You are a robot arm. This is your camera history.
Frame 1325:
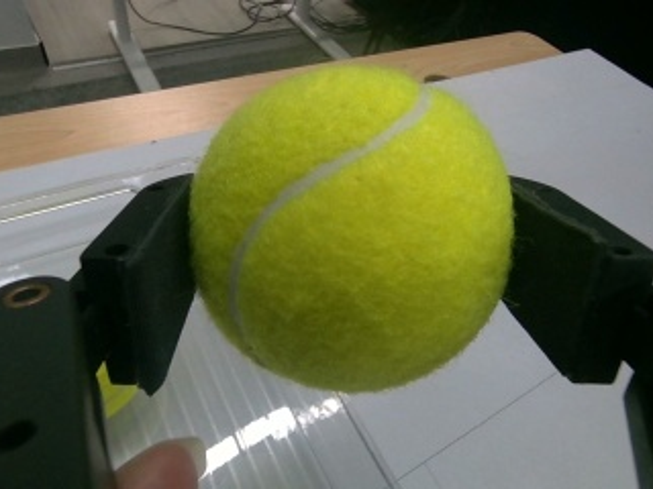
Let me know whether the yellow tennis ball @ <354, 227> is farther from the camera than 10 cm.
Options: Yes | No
No
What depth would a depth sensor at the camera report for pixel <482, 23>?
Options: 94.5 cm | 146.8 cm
146.8 cm
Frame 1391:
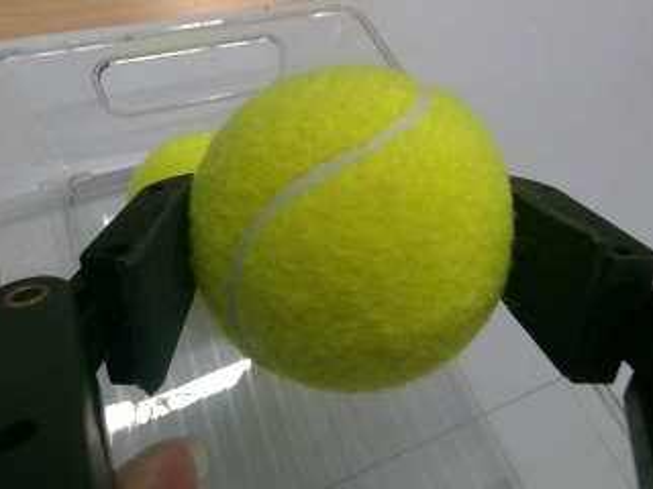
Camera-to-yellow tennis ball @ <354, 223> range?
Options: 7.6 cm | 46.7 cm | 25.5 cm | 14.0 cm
7.6 cm
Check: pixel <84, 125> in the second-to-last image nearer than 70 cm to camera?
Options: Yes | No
Yes
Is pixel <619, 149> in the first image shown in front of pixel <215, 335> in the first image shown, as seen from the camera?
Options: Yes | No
No
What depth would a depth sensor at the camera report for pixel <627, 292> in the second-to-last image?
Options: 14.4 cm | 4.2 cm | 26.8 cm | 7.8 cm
7.8 cm
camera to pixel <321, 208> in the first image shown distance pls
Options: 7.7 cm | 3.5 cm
7.7 cm
